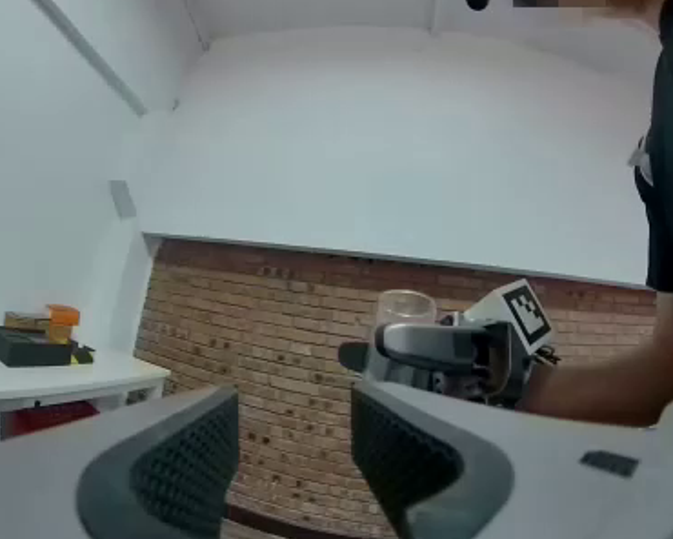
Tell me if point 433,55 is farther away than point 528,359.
yes
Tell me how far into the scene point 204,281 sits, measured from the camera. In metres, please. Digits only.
1.35
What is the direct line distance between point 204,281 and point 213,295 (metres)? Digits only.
0.10
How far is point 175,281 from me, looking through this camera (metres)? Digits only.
1.36
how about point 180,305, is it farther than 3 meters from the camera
no
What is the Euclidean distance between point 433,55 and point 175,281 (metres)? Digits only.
2.07
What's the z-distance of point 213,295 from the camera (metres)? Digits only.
1.33
